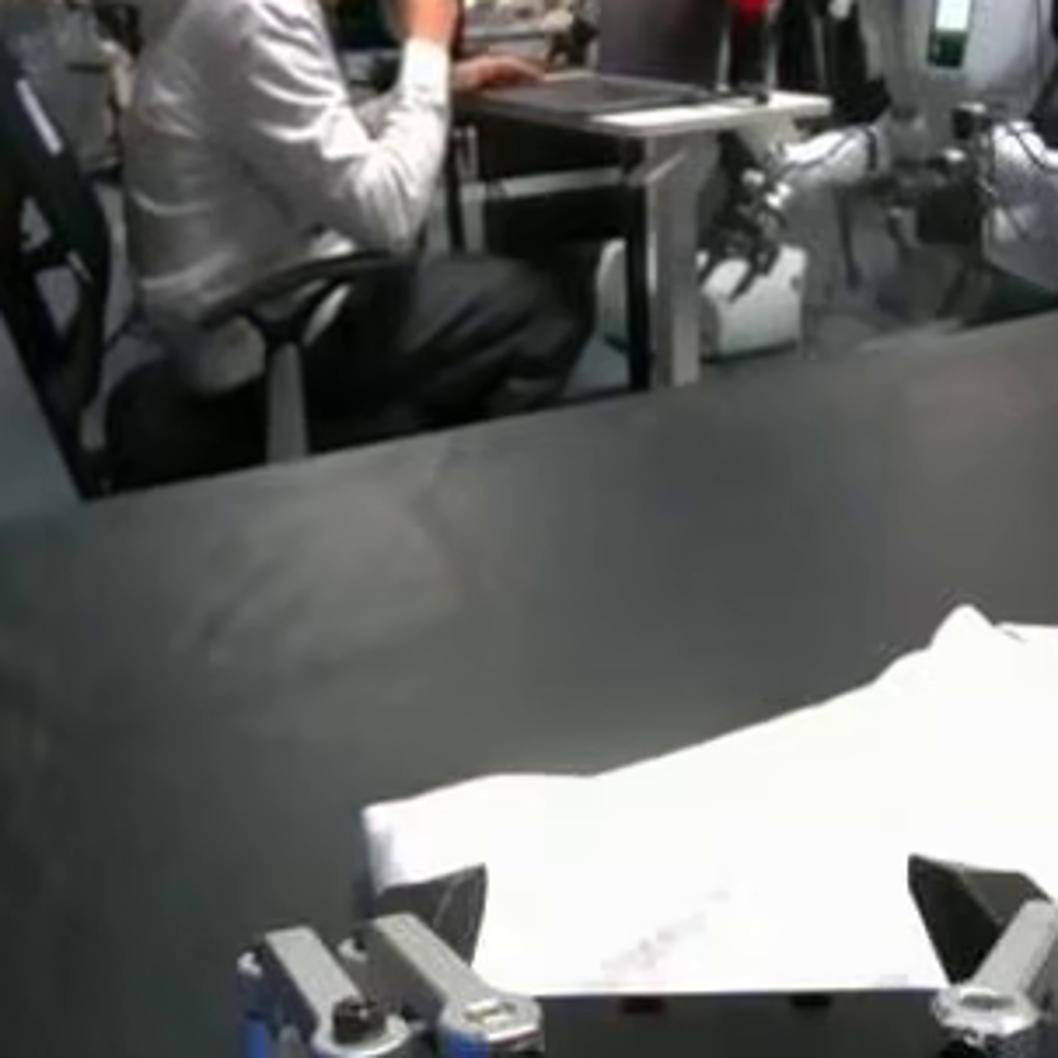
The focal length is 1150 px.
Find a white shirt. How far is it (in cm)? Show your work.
Location: (281, 176)
Edge pixels: (127, 148), (445, 148)
Apparent size = 445 - 127 = 318 px
Physical size ≈ 39.8 cm
Depth = focal length × physical size / apparent size = 1150 × 39.8 / 318 = 143.9 cm
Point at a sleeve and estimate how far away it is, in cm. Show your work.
Location: (357, 172)
Edge pixels: (241, 106), (441, 156)
Apparent size = √((441 - 241)² + (156 - 106)²) = 206 px
Physical size ≈ 24.2 cm
Depth = focal length × physical size / apparent size = 1150 × 24.2 / 206 = 135.1 cm
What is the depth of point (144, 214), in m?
1.48
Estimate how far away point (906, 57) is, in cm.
195.8
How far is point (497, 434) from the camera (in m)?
0.61
